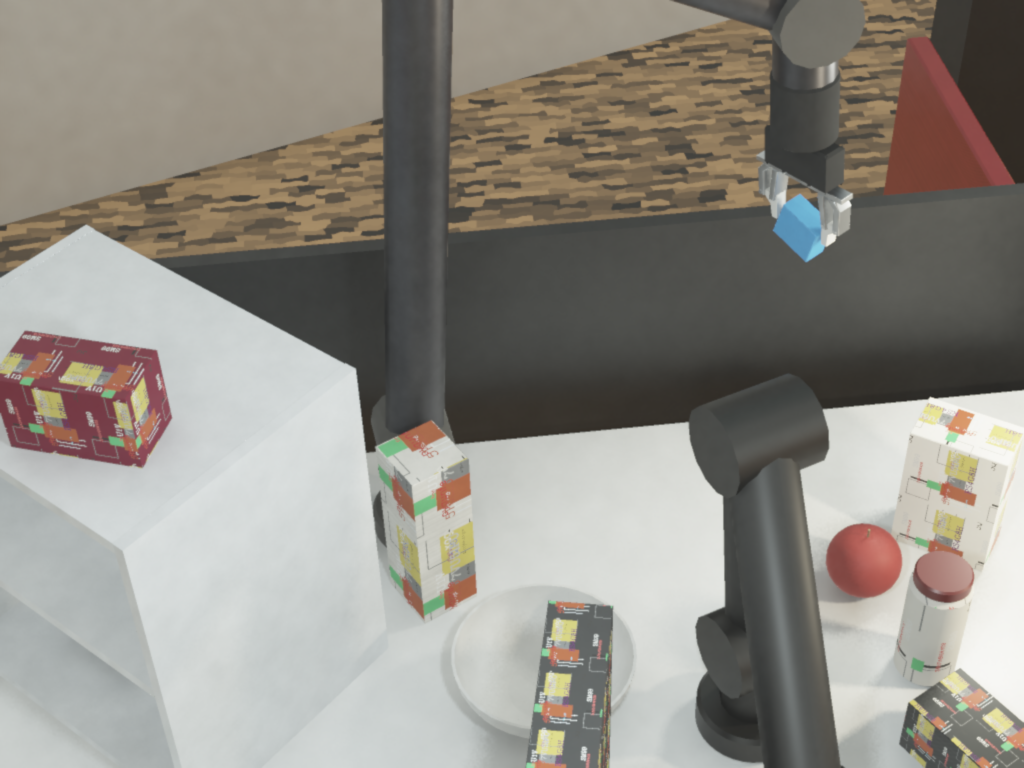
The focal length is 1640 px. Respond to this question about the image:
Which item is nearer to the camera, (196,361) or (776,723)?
(776,723)

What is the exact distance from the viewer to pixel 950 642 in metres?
1.579

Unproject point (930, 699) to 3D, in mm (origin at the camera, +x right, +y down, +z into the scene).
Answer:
(393, 296, 1534)

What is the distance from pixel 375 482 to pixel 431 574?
22.7 centimetres

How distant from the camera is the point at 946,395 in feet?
6.652

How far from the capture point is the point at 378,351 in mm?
1880

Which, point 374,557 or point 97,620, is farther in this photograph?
point 374,557

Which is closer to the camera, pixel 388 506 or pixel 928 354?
pixel 388 506

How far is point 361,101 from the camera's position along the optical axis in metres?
4.010

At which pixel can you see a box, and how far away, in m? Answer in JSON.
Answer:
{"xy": [956, 482], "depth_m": 1.680}

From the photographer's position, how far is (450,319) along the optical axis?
1.860 metres

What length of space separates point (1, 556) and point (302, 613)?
286mm

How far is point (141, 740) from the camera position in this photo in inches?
62.58

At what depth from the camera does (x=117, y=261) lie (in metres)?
1.554

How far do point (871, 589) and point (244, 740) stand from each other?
0.648 m

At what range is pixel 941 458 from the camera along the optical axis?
167.1 centimetres

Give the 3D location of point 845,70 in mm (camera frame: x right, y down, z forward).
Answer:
(851, -800, 4176)

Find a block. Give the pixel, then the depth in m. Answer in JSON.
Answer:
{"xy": [800, 227], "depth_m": 1.635}

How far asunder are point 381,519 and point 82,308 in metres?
0.427
